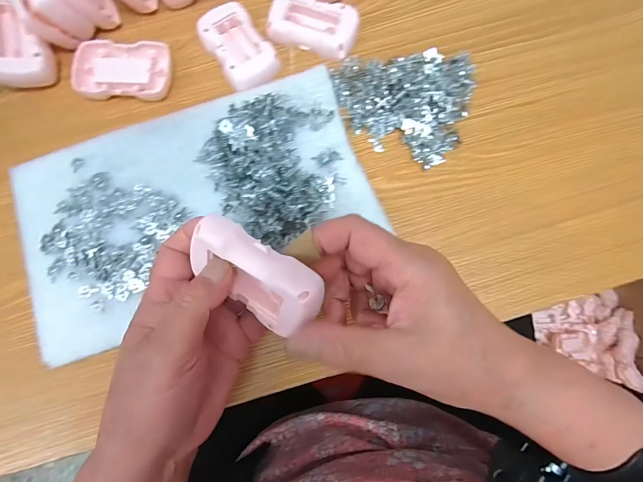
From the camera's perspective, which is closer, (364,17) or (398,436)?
(398,436)

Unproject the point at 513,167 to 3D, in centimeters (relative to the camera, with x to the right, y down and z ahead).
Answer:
(17.7, -6.7, 31.6)

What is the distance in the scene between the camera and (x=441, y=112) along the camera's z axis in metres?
0.303

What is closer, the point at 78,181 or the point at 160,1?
the point at 78,181

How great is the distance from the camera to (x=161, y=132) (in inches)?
12.01

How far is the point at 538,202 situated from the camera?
0.309 metres

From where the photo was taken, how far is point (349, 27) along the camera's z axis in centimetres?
32.3

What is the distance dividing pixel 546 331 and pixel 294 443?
2.683 ft

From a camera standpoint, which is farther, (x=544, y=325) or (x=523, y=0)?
(x=544, y=325)

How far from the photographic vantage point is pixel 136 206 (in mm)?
286

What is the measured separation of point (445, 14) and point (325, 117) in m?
0.171

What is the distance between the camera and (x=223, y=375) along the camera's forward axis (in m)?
0.215

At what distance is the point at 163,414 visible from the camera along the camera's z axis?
6.33 inches

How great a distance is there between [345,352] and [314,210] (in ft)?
0.475

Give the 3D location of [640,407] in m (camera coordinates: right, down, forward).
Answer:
(0.179, 0.094, 0.190)

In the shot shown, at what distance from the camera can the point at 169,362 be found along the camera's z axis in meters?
0.162

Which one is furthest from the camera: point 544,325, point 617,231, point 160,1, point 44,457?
point 544,325

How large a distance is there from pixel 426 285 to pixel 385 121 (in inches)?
7.73

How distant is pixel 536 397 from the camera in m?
0.172

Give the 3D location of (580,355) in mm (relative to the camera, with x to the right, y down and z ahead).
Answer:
(656, 291, 859)

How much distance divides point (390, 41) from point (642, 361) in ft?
3.567

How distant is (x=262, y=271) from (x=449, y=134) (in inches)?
9.21

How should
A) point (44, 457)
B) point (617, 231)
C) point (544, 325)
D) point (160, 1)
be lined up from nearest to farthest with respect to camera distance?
point (44, 457), point (617, 231), point (160, 1), point (544, 325)
